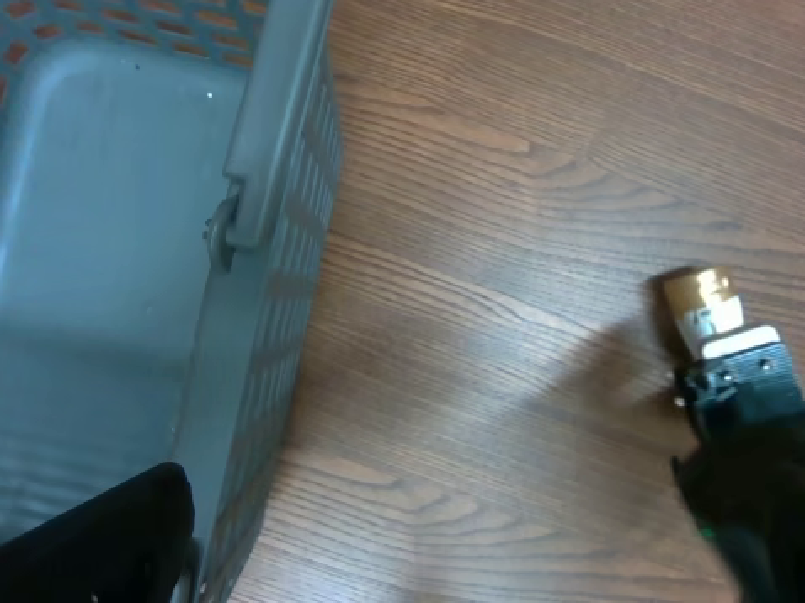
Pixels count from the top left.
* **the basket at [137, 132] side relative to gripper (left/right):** left
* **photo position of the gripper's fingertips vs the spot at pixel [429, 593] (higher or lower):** higher
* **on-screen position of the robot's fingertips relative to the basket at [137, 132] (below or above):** below
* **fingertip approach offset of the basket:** 0.348 m
